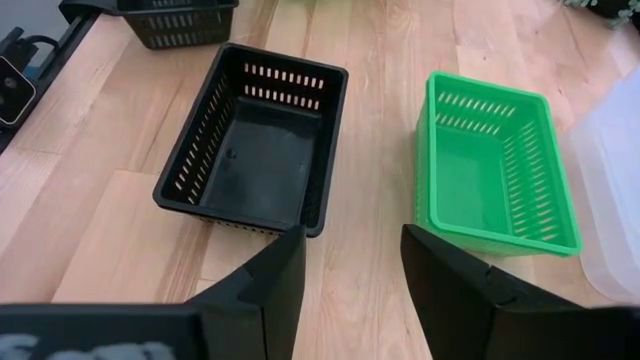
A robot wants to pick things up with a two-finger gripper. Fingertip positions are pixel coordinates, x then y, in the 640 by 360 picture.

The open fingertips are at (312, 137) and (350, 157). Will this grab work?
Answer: Yes

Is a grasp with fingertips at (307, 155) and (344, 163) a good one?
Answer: Yes

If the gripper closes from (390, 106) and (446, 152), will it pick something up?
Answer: Yes

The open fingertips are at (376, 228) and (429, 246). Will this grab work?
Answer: No

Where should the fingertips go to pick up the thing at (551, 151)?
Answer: [[395, 147], [441, 162]]

